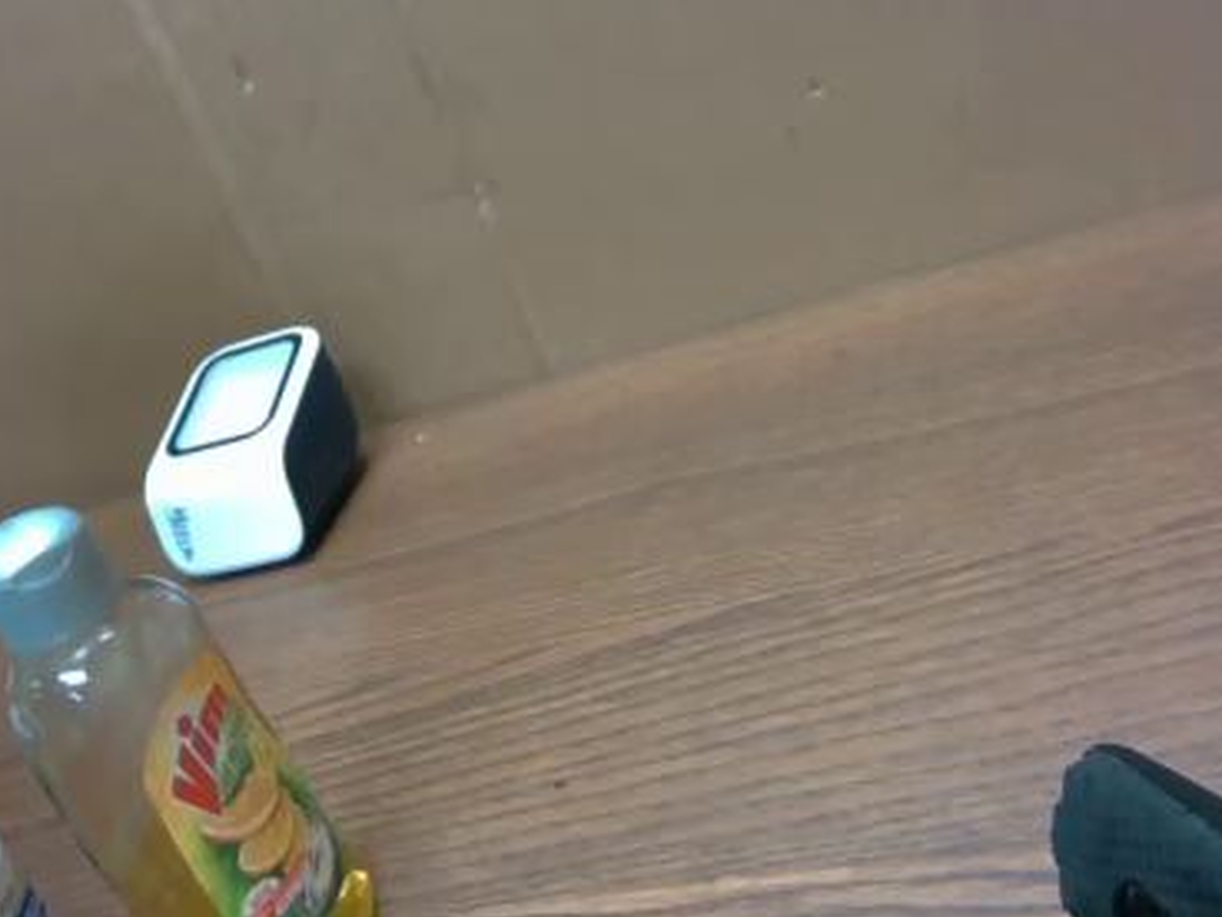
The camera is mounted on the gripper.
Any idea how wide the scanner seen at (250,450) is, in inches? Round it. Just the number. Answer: 5
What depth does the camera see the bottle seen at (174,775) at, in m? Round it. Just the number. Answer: 0.28
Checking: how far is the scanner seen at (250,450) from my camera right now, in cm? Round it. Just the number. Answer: 56
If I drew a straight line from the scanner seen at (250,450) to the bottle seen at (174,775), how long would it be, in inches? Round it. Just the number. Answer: 11
